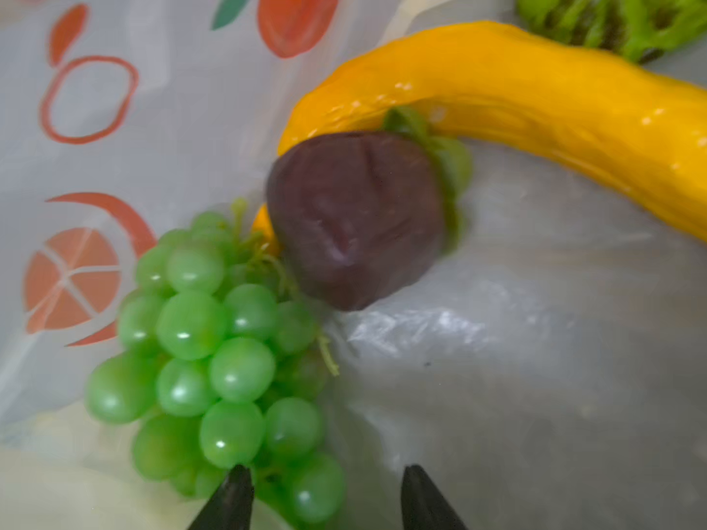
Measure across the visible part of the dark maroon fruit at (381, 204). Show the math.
True span ≈ 5.4 cm
Edge pixels: (280, 246), (440, 181)
Span in pixels = sqrt((440 - 280)^2 + (246 - 181)^2) = 173 px
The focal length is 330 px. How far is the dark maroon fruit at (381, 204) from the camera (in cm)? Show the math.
Depth = focal length * true span / span in pixels = 330 * 5.4 / 173 = 10.3 cm
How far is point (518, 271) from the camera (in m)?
0.118
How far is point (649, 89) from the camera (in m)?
0.088
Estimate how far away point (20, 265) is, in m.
0.218
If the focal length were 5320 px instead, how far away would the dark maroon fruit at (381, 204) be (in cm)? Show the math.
Depth = focal length * true span / span in pixels = 5320 * 5.4 / 173 = 166.1 cm
